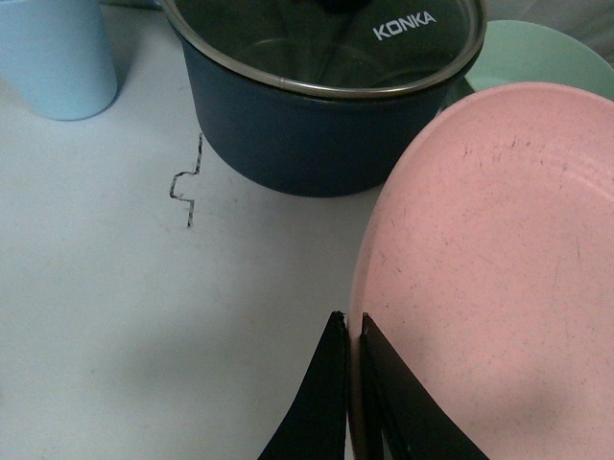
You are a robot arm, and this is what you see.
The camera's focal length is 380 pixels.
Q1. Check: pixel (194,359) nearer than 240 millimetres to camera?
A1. Yes

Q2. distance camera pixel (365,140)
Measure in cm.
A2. It's roughly 18.9 centimetres from the lens.

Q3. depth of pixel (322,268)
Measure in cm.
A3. Looks like 21.6 centimetres.

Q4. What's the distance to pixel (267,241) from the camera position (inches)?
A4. It's 8.7 inches away.

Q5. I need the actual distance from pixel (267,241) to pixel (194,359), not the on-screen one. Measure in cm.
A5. It comes to 7.5 centimetres.

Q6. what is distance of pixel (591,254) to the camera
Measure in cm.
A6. Depth: 15.9 centimetres.

